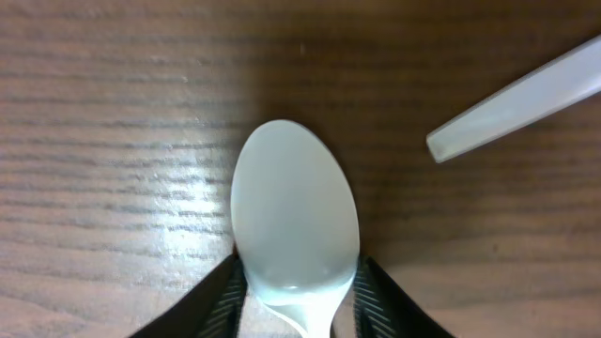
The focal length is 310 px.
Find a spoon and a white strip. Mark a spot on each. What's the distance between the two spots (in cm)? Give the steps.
Spoon: at (293, 203), depth ≈ 8.2 cm
White strip: at (564, 81), depth ≈ 7.5 cm
Gap in the image plane ≈ 7.4 cm
Depth gap = 8.2 − 7.5 = 0.7 cm
Straight-line distance = √(gap in the image plane² + depth gap²) = √(7.4² + 0.7²) = 7.4 cm
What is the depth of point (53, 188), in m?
0.089
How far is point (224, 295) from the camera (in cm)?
7.2
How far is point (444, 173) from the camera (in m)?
0.084
